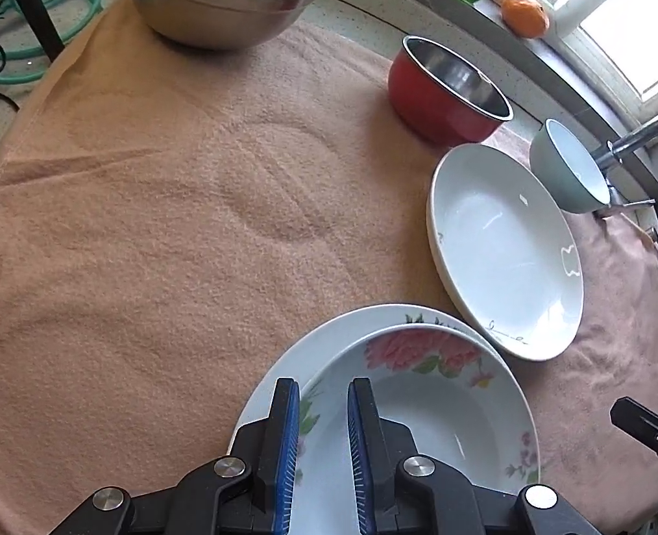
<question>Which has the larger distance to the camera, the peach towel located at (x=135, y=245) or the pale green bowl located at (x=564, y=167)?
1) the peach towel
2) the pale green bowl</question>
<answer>2) the pale green bowl</answer>
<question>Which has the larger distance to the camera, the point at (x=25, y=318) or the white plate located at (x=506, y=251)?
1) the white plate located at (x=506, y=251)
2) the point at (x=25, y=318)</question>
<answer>1) the white plate located at (x=506, y=251)</answer>
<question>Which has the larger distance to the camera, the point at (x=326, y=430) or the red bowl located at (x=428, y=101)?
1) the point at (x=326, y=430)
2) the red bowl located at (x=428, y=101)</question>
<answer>2) the red bowl located at (x=428, y=101)</answer>
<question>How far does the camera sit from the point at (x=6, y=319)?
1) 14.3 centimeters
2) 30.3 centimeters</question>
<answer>1) 14.3 centimeters</answer>
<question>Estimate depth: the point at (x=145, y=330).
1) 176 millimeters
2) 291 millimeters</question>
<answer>1) 176 millimeters</answer>
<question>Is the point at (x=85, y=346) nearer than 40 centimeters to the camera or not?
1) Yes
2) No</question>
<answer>1) Yes</answer>
